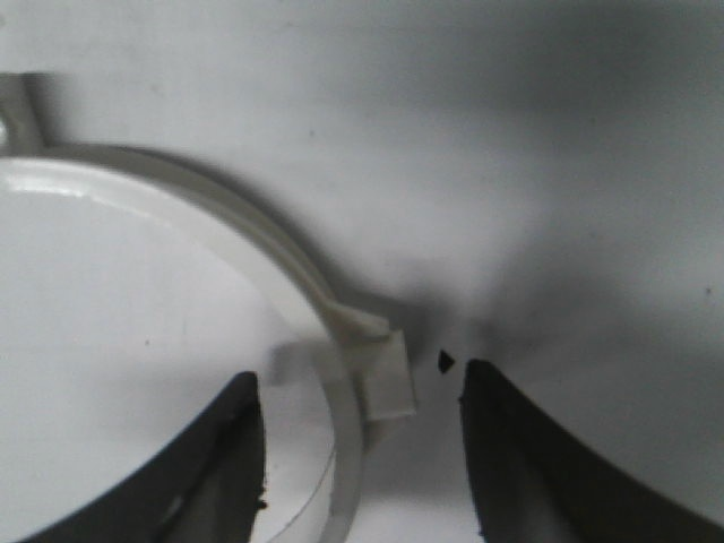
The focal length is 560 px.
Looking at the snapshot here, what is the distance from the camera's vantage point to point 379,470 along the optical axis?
5.70 inches

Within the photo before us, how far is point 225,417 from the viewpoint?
0.302 feet

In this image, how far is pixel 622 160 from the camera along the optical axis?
0.12m

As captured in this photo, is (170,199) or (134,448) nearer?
(170,199)

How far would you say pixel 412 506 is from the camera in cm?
14.8

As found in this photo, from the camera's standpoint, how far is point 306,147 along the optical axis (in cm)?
12.3

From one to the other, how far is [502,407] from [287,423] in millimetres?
66

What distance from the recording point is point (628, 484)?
0.235 ft

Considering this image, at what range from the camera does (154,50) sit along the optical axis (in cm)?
11.8

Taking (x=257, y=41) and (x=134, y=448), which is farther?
(x=134, y=448)

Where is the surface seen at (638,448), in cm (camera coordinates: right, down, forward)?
(7.2, 4.9, 14.4)

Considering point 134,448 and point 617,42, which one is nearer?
point 617,42

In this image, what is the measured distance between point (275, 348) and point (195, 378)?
21mm

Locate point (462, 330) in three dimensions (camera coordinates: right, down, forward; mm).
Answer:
(25, 18, 135)

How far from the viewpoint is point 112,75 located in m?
0.12

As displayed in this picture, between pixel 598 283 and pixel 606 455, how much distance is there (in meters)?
0.05

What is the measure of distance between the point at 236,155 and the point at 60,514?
107 millimetres

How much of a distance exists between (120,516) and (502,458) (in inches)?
2.25

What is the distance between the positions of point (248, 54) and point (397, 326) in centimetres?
7.0

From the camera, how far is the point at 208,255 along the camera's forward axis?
13.0 cm

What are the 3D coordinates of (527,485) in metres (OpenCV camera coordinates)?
(0.024, 0.032, 0.080)
